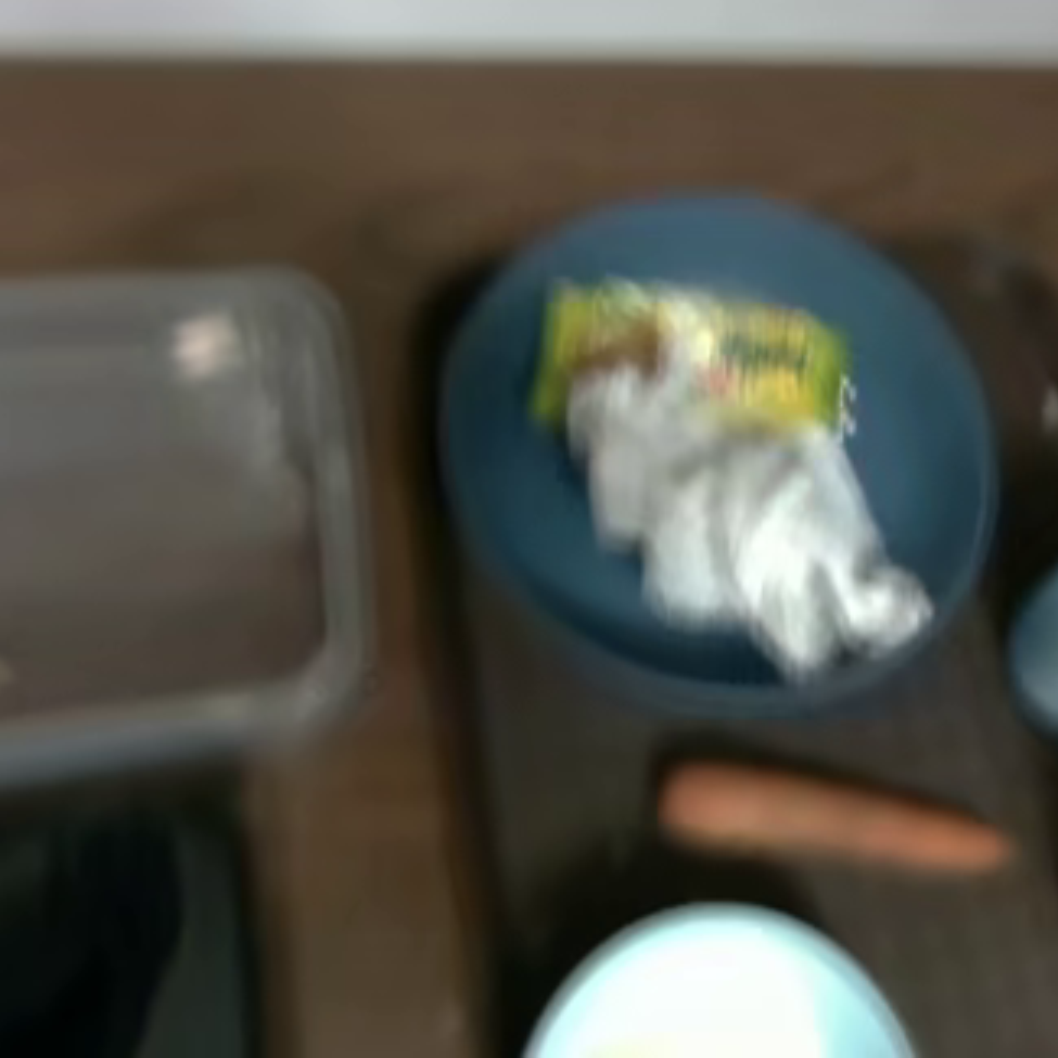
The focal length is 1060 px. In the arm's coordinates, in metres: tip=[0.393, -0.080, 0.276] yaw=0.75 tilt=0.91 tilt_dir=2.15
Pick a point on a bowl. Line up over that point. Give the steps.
Bowl: at (740, 245)
Spot straight below the gripper: (474, 934)
Gap right in the image ≈ 0.083 m
Gap up in the image ≈ 0.256 m
Image right, in the arm's axes = (cos(yaw), sin(yaw)) = (cos(0.75), sin(0.75)) = (0.732, 0.682)
Image up, in the arm's axes = (-sin(yaw), cos(yaw)) = (-0.682, 0.732)
Move = gap right · image right + gap up · image up = 0.083 · (0.732, 0.682) + 0.256 · (-0.682, 0.732) = (-0.114, 0.244) m
Goal = tip + move = (0.393, -0.080) + (-0.114, 0.244) = (0.279, 0.164) m
Length of the move = √((-0.114)² + 0.244²) = 0.269 m
Lined up to begin with (within 0.02 m)? 0.269 ≥ 0.02, so no
